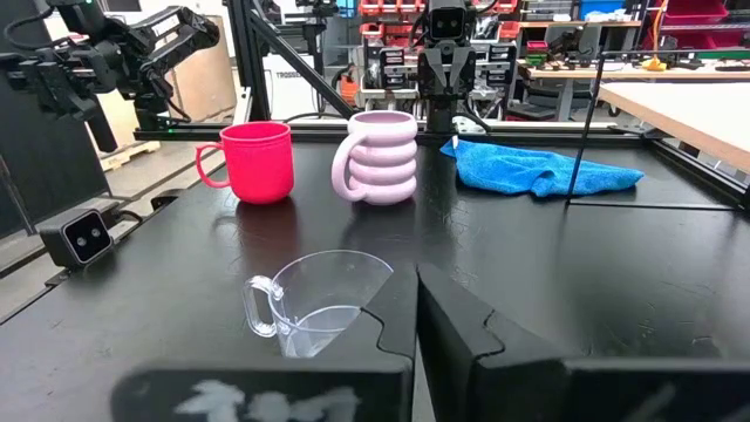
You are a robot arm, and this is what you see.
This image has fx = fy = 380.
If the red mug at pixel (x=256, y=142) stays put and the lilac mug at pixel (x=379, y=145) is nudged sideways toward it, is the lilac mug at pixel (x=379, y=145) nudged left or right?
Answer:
left
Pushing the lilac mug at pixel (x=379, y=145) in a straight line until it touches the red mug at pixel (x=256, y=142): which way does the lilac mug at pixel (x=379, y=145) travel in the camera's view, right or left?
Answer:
left
